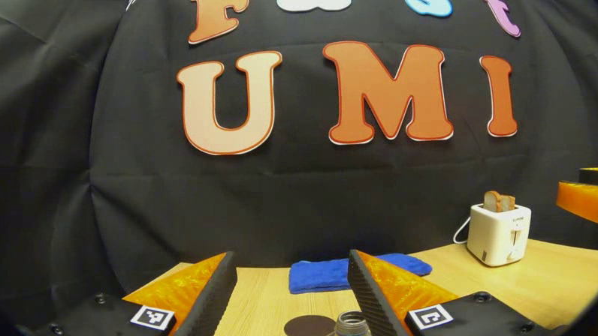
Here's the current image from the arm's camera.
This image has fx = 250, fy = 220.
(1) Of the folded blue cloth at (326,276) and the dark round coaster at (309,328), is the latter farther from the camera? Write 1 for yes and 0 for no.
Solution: 0
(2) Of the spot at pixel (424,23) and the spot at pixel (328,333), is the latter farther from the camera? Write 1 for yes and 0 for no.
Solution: 0
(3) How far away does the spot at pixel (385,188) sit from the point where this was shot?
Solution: Relative to the camera, the spot at pixel (385,188) sits at a depth of 0.602 m.
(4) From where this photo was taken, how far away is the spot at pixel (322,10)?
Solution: The spot at pixel (322,10) is at a depth of 0.574 m.
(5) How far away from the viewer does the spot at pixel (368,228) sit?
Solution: From the lens, the spot at pixel (368,228) is about 0.617 m away.
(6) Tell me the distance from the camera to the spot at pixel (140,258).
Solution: The spot at pixel (140,258) lies at roughly 0.568 m from the camera.
